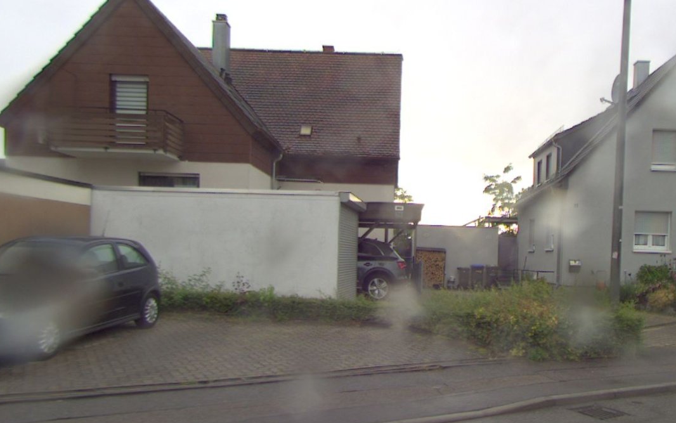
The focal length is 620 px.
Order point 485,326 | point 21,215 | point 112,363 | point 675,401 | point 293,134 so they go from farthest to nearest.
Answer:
point 293,134
point 21,215
point 485,326
point 112,363
point 675,401

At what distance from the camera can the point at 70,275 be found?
8.60 m

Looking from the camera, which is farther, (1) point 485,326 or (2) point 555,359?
(1) point 485,326

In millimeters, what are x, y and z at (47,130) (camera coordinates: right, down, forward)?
(-7791, -2051, 18179)

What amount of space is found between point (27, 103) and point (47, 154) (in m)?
1.53

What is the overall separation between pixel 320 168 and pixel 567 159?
887 cm

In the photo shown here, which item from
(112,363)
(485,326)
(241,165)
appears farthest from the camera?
(241,165)

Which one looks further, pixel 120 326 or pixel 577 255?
pixel 577 255

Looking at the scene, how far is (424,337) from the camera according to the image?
9781 mm

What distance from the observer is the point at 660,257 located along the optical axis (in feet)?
64.9

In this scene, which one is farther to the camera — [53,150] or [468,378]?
[53,150]

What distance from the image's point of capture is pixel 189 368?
24.4 ft

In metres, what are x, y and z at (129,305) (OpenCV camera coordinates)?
(-3.18, 1.41, 9.92)

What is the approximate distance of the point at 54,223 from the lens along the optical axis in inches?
494

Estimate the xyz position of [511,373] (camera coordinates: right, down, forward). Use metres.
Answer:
(2.22, 1.99, 7.69)

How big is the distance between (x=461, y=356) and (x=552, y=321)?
160 centimetres

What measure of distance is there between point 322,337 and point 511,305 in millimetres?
3004

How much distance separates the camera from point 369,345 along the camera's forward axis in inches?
354

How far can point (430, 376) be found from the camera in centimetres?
744

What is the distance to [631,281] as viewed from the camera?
1741cm

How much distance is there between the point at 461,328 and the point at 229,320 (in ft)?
13.2

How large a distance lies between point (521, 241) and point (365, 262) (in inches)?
529

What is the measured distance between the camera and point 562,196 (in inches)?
798
